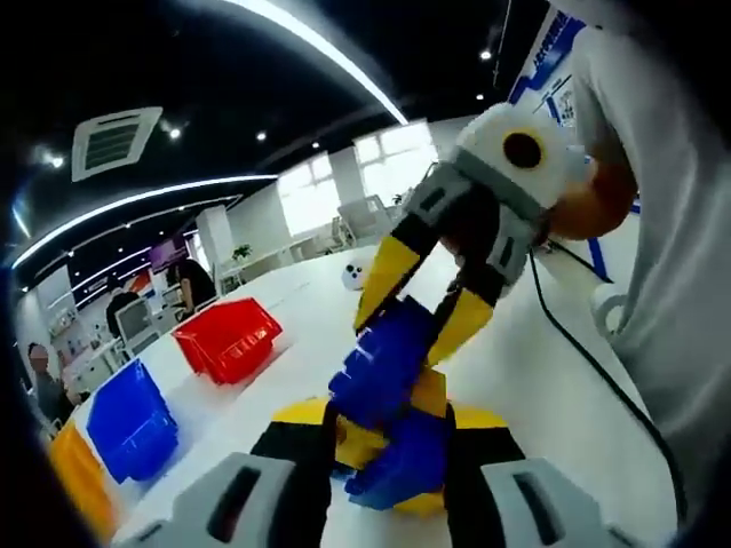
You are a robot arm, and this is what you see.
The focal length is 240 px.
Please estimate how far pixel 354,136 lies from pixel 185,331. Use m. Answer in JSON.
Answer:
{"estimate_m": 5.25}
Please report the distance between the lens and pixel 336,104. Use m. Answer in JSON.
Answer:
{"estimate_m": 3.14}
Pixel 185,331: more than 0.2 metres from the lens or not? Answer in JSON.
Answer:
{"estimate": true}
